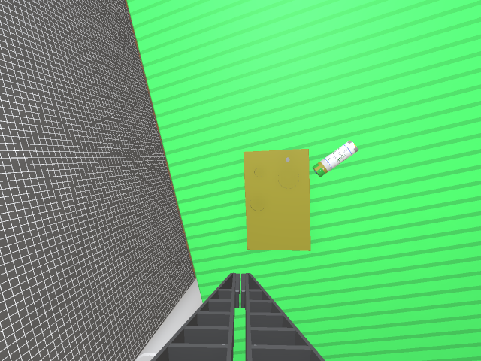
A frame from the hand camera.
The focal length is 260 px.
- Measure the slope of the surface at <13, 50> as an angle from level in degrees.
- 90 degrees
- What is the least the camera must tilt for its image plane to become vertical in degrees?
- 78 degrees
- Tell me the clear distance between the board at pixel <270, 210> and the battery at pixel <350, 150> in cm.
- 0.5 cm
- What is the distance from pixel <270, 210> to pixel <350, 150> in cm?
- 15.8 cm
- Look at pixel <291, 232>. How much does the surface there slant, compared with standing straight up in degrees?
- 90 degrees
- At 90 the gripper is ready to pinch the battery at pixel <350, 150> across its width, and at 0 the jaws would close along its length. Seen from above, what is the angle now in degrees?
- 38 degrees
